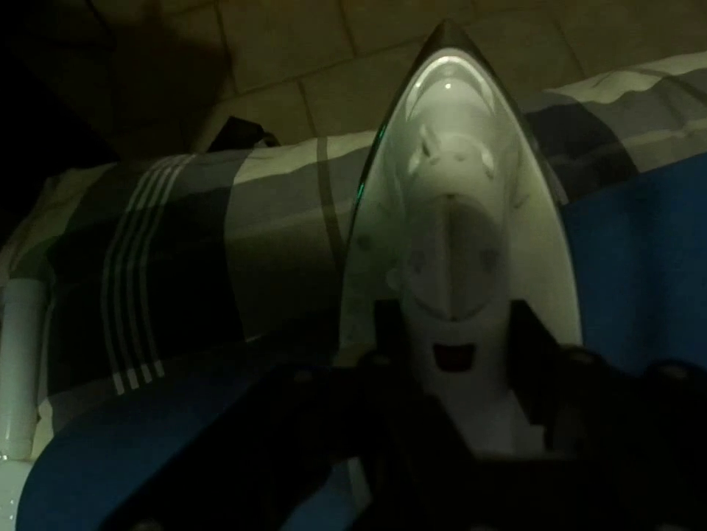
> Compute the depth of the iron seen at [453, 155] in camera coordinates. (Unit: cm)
15.2 cm.
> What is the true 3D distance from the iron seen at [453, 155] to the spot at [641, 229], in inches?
8.7 in.
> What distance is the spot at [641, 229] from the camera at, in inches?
12.6 in.
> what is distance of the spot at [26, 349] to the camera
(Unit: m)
0.419 m.
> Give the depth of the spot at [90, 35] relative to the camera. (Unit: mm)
1407 mm.
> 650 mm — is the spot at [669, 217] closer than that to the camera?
Yes.
